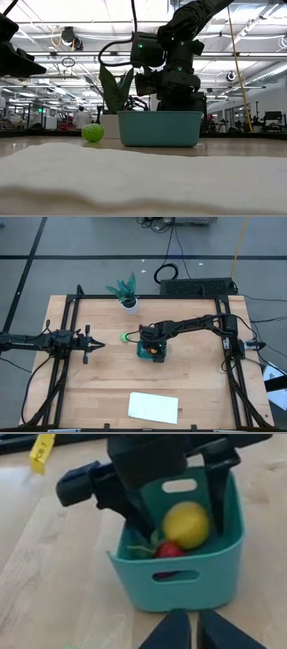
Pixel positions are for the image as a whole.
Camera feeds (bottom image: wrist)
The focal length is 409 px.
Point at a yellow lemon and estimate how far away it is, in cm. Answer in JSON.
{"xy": [185, 525], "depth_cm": 35.9}
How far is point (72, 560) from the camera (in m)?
0.411
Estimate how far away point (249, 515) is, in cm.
42.6
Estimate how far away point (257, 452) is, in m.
0.561
